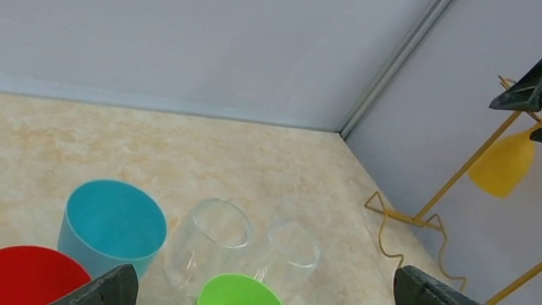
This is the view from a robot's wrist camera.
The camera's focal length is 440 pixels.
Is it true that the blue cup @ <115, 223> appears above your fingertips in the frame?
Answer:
yes
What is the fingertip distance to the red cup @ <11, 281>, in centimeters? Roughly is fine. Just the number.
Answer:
24
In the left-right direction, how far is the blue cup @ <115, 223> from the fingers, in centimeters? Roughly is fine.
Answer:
left: 14
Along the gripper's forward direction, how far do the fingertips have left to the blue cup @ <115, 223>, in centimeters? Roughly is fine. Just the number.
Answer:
18
